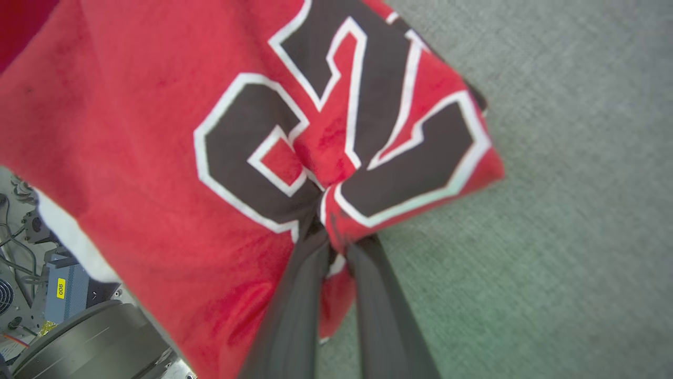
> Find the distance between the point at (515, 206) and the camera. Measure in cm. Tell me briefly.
Looks like 8 cm.
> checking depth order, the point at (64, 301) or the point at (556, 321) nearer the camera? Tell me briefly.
Pretty sure it's the point at (556, 321).
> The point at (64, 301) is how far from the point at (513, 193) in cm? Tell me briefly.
approx 56 cm
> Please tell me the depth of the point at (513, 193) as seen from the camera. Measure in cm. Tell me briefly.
8 cm or so.
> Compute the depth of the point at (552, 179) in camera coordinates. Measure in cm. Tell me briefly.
8 cm, roughly.
